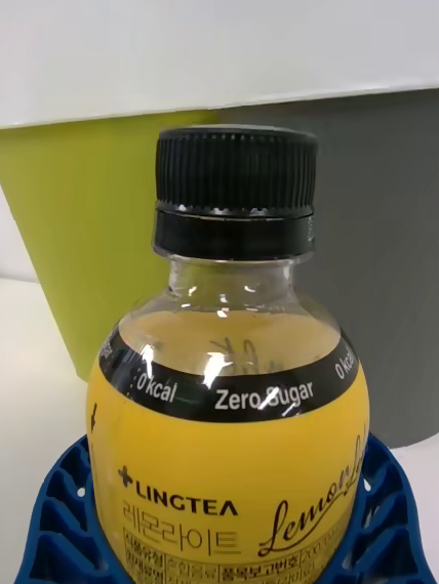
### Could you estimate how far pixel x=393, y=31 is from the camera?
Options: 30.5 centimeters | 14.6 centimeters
30.5 centimeters

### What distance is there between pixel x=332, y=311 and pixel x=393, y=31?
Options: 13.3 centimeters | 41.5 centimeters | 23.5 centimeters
23.5 centimeters

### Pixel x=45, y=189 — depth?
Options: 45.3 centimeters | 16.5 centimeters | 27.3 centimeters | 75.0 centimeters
27.3 centimeters

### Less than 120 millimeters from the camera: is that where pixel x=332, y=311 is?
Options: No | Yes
No

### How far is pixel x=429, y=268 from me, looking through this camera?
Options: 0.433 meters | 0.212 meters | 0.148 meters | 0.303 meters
0.212 meters

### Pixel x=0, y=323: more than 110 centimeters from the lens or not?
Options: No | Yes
No

